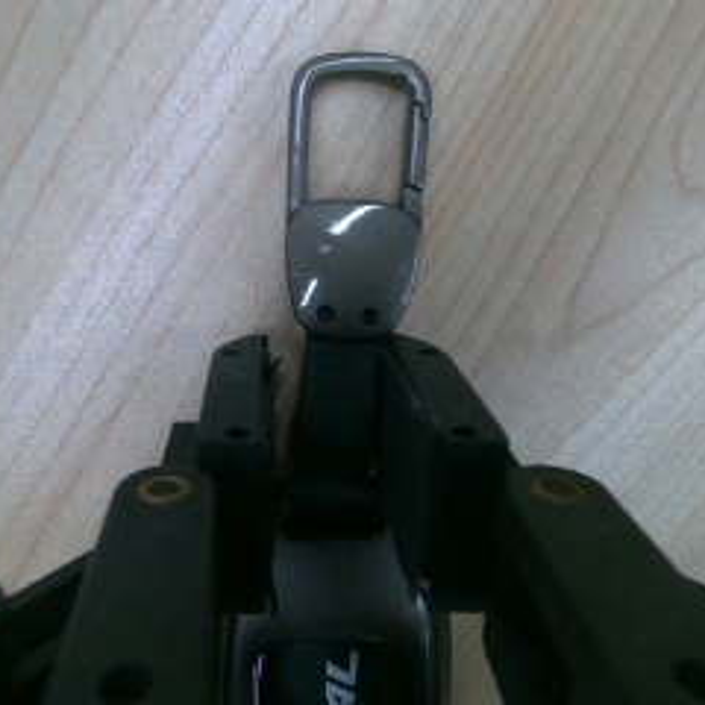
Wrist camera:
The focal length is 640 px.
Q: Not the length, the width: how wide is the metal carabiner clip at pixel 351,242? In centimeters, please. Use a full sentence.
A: From the image, the width of the metal carabiner clip at pixel 351,242 is estimated at 2.1 cm.
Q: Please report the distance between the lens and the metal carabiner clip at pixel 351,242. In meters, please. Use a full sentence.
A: From where the picture was taken, the metal carabiner clip at pixel 351,242 is about 0.085 m away.
